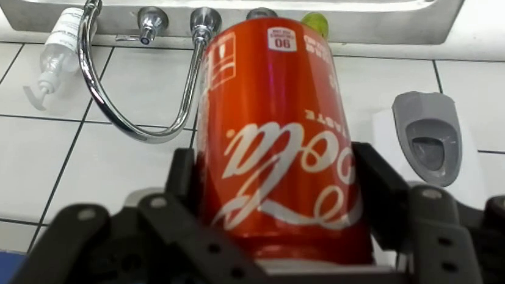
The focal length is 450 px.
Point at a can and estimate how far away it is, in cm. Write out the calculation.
Position in the image: (277, 90)
Edges: (199, 162), (348, 133)
Size in the image = √((348 − 199)² + (162 − 133)²) = 152 px
Real size ≈ 5.1 cm
Depth = focal length × real size ÷ size in the image = 450 × 5.1 ÷ 152 = 15.1 cm
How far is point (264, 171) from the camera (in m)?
0.133
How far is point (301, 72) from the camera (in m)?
0.154
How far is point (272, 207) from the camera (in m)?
0.127
